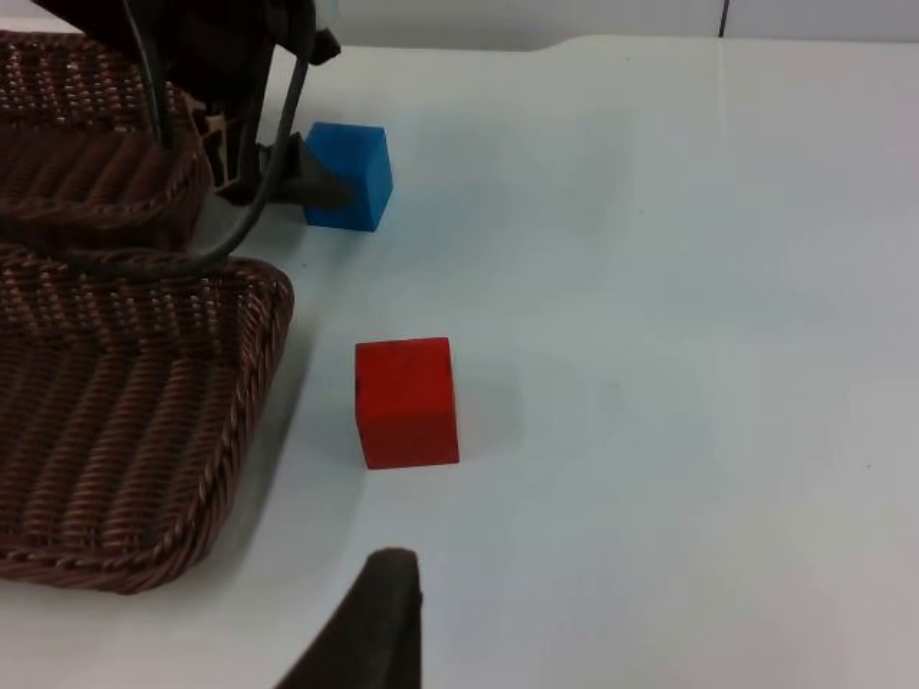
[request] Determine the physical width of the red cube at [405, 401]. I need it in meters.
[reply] 0.050 meters
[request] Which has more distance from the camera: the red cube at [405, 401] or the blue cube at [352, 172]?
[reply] The blue cube
